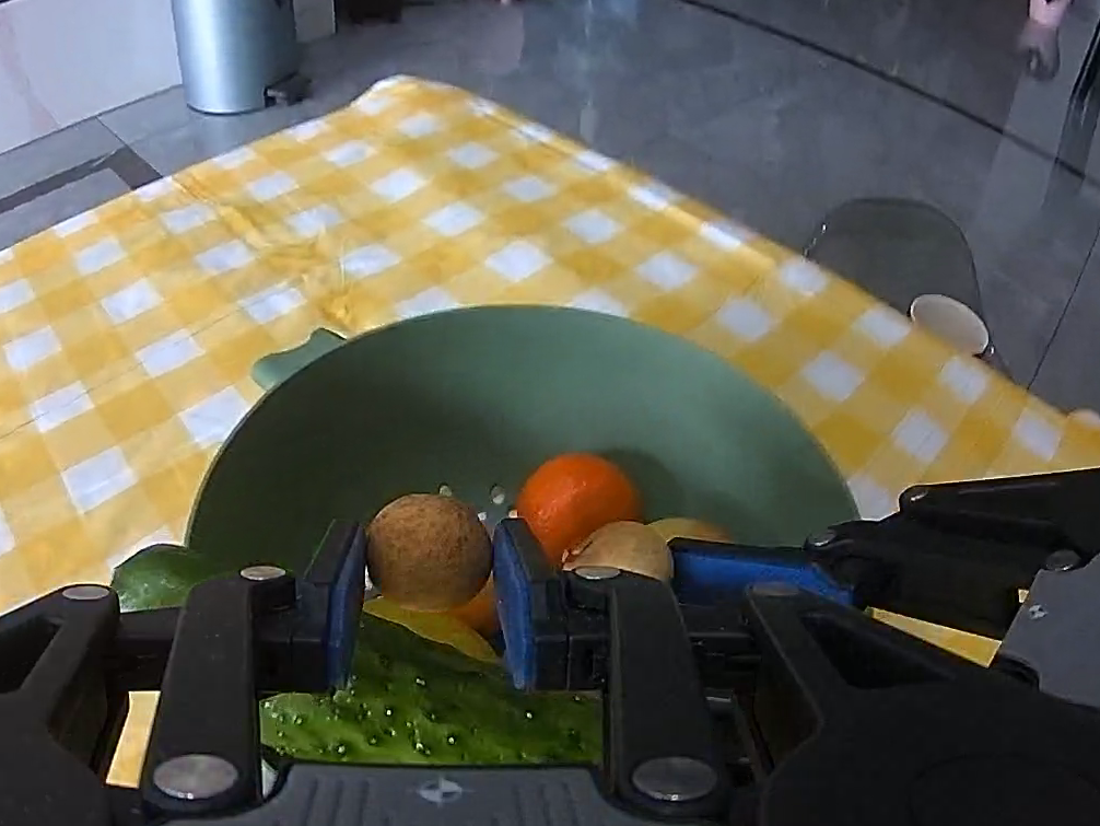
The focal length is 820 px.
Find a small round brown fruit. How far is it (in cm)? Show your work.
Position in the image: (431, 560)
Opposite edges: (429, 495), (429, 609)
Apparent size = 609 − 495 = 114 px
Actual size ≈ 2.1 cm
Depth = focal length × actual size / apparent size = 820 × 2.1 / 114 = 15.1 cm
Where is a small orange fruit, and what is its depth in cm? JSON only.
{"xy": [571, 496], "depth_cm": 27.6}
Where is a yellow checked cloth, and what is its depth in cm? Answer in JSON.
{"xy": [24, 422], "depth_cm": 36.2}
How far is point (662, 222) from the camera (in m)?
0.484
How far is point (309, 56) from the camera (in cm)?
178.3
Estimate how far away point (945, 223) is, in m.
0.705
